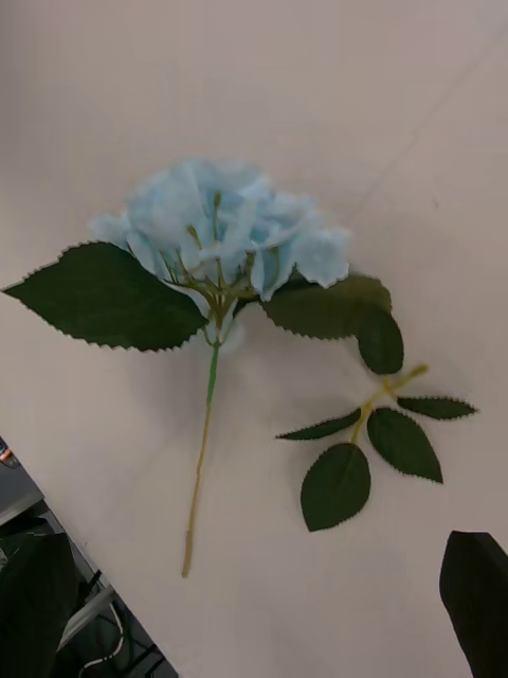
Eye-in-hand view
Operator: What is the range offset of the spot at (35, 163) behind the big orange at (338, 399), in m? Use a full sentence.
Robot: The camera can't see the big orange from here.
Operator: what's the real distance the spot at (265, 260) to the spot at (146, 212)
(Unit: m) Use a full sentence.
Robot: The distance of the spot at (265, 260) from the spot at (146, 212) is about 0.078 metres.
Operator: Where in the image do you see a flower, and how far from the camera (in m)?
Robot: (227, 228), 0.235 metres
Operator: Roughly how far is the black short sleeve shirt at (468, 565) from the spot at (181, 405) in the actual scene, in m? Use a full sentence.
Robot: This photo doesn't show any black short sleeve shirt.
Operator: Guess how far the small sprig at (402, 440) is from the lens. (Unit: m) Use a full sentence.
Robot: The estimated depth of the small sprig at (402, 440) from the camera is 0.265 metres.
